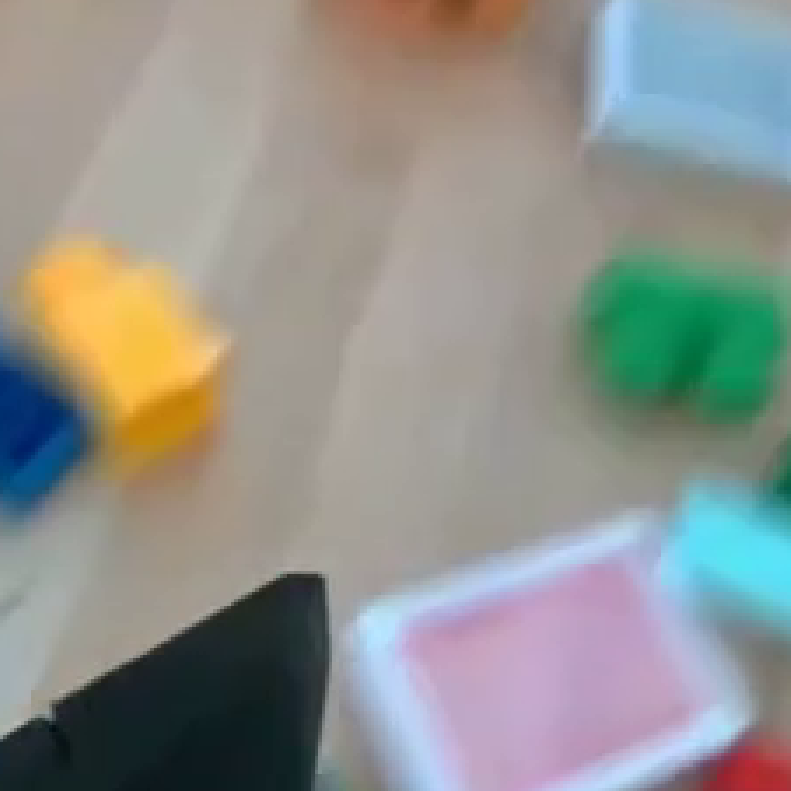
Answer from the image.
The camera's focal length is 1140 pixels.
A hand reaching in from which edge of the photo is more likely to knock the yellow block seen at [138, 355], left or right?
left
Suppose two copies of the yellow block seen at [138, 355] slid sideways at the same speed in opposite directions. Which way, left or right, is the one that exits the photo first going?
left
